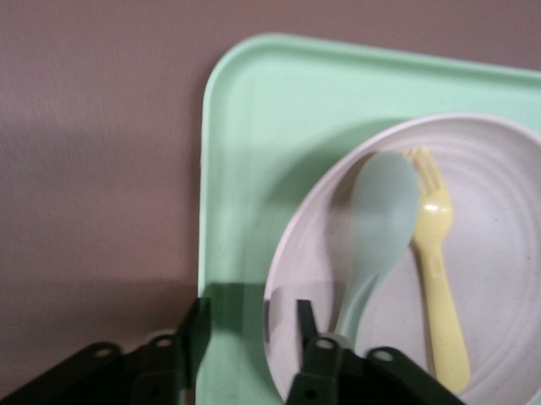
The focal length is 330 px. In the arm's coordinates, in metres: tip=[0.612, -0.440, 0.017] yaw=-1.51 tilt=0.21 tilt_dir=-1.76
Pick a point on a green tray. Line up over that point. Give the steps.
Green tray: pixel (292, 101)
Where the gripper would land: (249, 318)
Offset right in the image ~ 0.025 m
Offset up in the image ~ 0.112 m
Image right, in the arm's axes = (cos(yaw), sin(yaw)) = (cos(-1.51), sin(-1.51)) = (0.061, -0.998)
Image up, in the arm's axes = (-sin(yaw), cos(yaw)) = (0.998, 0.061)
Move = offset right * image right + offset up * image up = 0.025 * (0.061, -0.998) + 0.112 * (0.998, 0.061) = (0.113, -0.018) m
Goal = tip + move = (0.612, -0.440) + (0.113, -0.018) = (0.725, -0.458) m
Length of the move = sqrt(0.113**2 + (-0.018)**2) = 0.114 m
Lined up before moving (within 0.02 m)? 0.114 >= 0.02, so no
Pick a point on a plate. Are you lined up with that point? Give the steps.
Plate: pixel (487, 156)
Where the gripper would land: (249, 318)
Offset right in the image ~ 0.125 m
Offset up in the image ~ 0.084 m
Image right, in the arm's axes = (cos(yaw), sin(yaw)) = (cos(-1.51), sin(-1.51)) = (0.061, -0.998)
Image up, in the arm's axes = (-sin(yaw), cos(yaw)) = (0.998, 0.061)
Move = offset right * image right + offset up * image up = 0.125 * (0.061, -0.998) + 0.084 * (0.998, 0.061) = (0.091, -0.120) m
Goal = tip + move = (0.612, -0.440) + (0.091, -0.120) = (0.703, -0.560) m
Length of the move = sqrt(0.091**2 + (-0.120)**2) = 0.151 m
Lined up (within 0.02 m)? 0.151 >= 0.02, so no
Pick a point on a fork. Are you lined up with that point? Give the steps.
Fork: pixel (451, 363)
Where the gripper would land: (249, 318)
Offset right in the image ~ 0.117 m
Offset up in the image ~ -0.037 m
Image right, in the arm's axes = (cos(yaw), sin(yaw)) = (cos(-1.51), sin(-1.51)) = (0.061, -0.998)
Image up, in the arm's axes = (-sin(yaw), cos(yaw)) = (0.998, 0.061)
Move = offset right * image right + offset up * image up = 0.117 * (0.061, -0.998) + (-0.037) * (0.998, 0.061) = (-0.030, -0.119) m
Goal = tip + move = (0.612, -0.440) + (-0.030, -0.119) = (0.582, -0.559) m
Length of the move = sqrt((-0.030)**2 + (-0.119)**2) = 0.123 m
Lined up (within 0.02 m)? 0.123 >= 0.02, so no
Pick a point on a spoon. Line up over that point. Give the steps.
Spoon: pixel (385, 189)
Where the gripper would land: (249, 318)
Offset right in the image ~ 0.063 m
Offset up in the image ~ 0.069 m
Image right, in the arm's axes = (cos(yaw), sin(yaw)) = (cos(-1.51), sin(-1.51)) = (0.061, -0.998)
Image up, in the arm's axes = (-sin(yaw), cos(yaw)) = (0.998, 0.061)
Move = offset right * image right + offset up * image up = 0.063 * (0.061, -0.998) + 0.069 * (0.998, 0.061) = (0.073, -0.059) m
Goal = tip + move = (0.612, -0.440) + (0.073, -0.059) = (0.685, -0.499) m
Length of the move = sqrt(0.073**2 + (-0.059)**2) = 0.094 m
Lined up before moving (within 0.02 m)? 0.094 >= 0.02, so no
